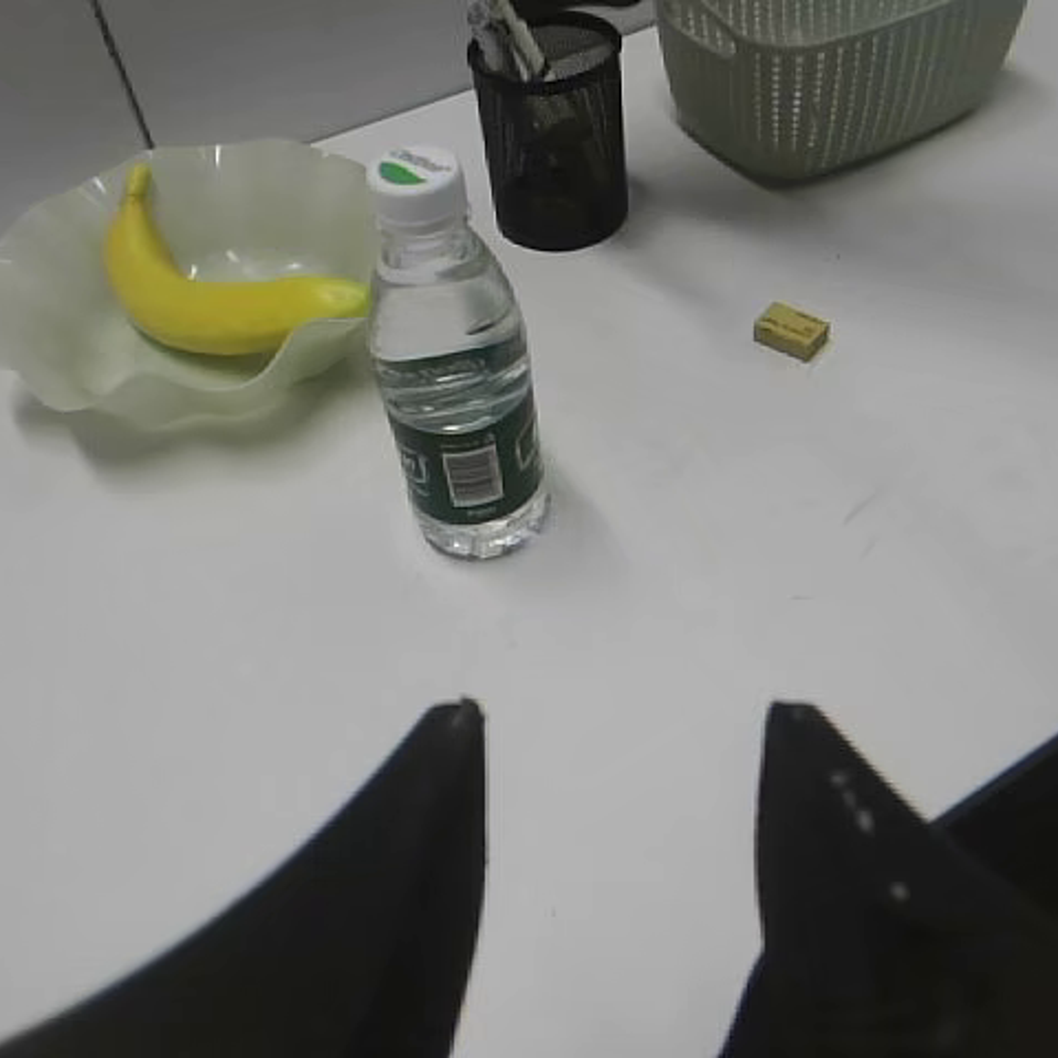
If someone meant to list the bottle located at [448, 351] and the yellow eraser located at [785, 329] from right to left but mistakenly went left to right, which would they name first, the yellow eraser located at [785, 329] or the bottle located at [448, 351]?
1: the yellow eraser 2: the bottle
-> 2: the bottle
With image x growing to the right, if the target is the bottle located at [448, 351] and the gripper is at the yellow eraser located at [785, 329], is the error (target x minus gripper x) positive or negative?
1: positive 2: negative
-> 2: negative
